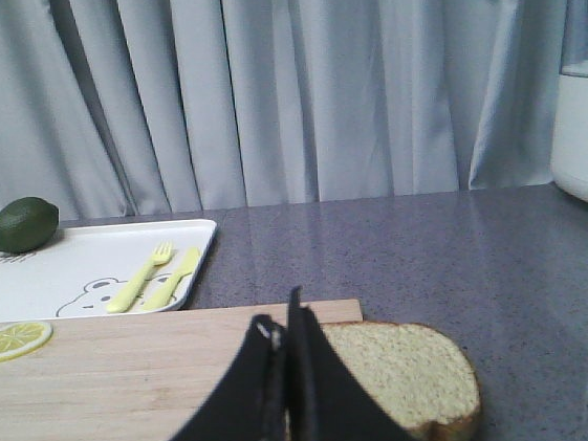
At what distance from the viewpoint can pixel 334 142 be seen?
2.507ft

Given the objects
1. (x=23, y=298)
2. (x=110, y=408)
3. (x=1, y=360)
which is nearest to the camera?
(x=110, y=408)

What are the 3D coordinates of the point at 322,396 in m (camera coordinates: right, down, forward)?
(0.004, 0.027, 0.079)

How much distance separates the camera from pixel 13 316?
0.50m

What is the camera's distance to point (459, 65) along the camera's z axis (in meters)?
0.75

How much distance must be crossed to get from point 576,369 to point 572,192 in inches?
14.52

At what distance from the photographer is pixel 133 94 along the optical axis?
29.23 inches

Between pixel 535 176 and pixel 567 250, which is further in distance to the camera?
pixel 535 176

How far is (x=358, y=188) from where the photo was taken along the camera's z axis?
2.625ft

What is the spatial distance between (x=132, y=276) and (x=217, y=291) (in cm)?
11.1

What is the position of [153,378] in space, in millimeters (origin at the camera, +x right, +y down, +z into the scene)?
(-98, 110, 361)

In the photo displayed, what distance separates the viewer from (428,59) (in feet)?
2.35

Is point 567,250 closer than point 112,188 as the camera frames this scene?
Yes

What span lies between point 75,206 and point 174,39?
0.31m

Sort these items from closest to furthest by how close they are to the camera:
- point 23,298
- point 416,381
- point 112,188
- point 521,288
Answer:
point 416,381 → point 521,288 → point 23,298 → point 112,188

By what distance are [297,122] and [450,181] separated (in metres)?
0.25

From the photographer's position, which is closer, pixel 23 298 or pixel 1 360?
pixel 1 360

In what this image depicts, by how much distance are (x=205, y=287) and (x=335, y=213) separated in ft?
0.88

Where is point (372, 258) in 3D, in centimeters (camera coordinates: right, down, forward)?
(8.7, 4.2, 57.5)

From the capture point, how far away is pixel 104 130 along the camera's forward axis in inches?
29.78

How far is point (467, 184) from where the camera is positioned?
809mm

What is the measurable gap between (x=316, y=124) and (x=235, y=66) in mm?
142

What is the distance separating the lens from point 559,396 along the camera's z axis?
1.126ft
